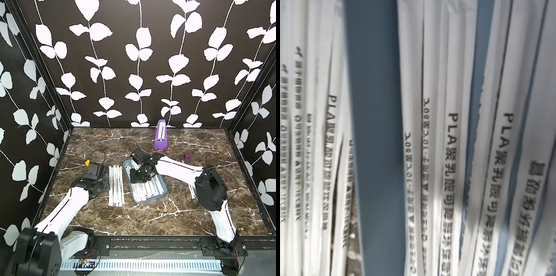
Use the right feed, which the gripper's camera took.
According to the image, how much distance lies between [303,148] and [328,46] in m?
0.065

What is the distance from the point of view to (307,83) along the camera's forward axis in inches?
5.86

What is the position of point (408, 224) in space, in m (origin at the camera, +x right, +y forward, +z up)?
(-0.006, 0.126, -0.045)

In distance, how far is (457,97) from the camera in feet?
0.380

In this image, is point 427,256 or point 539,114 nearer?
point 539,114

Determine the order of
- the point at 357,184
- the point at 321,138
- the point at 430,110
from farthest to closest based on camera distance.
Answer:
the point at 321,138, the point at 430,110, the point at 357,184

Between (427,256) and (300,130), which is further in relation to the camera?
(300,130)

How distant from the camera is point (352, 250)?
6.21 inches

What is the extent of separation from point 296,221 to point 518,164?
156mm

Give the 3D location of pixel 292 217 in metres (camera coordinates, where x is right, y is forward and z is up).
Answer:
(-0.097, 0.164, -0.057)

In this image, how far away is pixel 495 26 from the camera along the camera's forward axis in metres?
0.110

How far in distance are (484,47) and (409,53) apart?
0.033 meters

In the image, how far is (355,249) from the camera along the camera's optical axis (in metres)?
0.157

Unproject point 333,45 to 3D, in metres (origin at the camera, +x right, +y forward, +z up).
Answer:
(-0.050, 0.140, 0.050)

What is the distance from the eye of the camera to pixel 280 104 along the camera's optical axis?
16.1 centimetres

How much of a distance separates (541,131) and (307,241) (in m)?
0.169

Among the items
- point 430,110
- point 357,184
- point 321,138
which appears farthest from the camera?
point 321,138

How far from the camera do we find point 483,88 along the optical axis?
11.3cm

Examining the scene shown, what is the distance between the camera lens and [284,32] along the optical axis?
0.489 ft

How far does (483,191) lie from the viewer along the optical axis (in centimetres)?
11.7

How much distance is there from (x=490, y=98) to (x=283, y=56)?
130 millimetres

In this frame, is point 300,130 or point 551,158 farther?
point 300,130

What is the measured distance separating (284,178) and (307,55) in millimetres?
85
